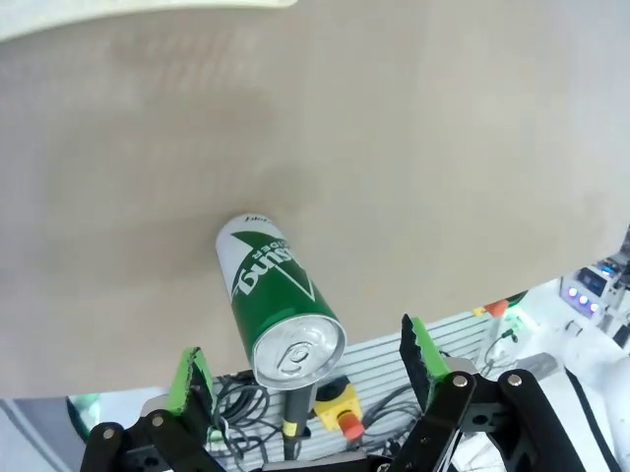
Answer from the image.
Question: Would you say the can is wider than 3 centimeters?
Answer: yes

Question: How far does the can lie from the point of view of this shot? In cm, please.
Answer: 16.4 centimeters

